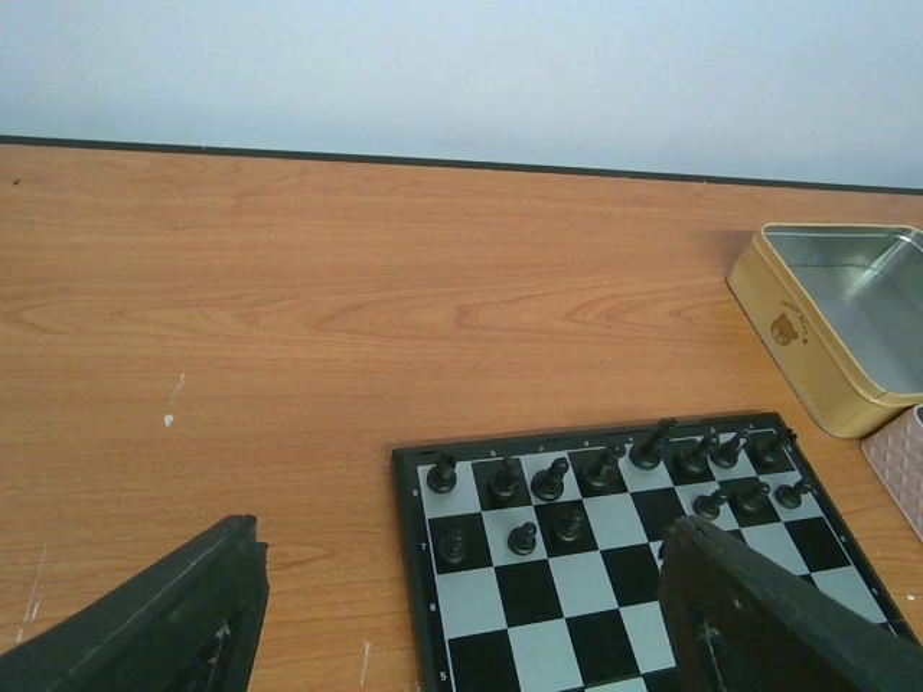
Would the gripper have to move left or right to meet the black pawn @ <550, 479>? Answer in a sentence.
To reach the black pawn @ <550, 479>, the hand has to go right.

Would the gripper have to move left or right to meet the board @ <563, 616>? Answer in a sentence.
To reach the board @ <563, 616>, the hand has to go right.

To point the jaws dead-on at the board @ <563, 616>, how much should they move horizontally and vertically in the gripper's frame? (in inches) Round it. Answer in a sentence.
Aligning the claw with the board @ <563, 616> in the gripper frame takes 2 in to the right and 7 in down.

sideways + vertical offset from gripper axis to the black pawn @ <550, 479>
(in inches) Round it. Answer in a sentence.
To center the black pawn @ <550, 479> on the tool axis, the gripper moves 2 in to the right and 5 in down.

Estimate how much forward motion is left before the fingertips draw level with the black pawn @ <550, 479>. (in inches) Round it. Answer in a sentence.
The axial distance from the jaws to the black pawn @ <550, 479> is 8 in.

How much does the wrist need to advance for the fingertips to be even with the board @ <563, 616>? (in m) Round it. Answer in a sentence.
Measured along the approach axis, the fingertips are short of the board @ <563, 616> by 0.14 m.

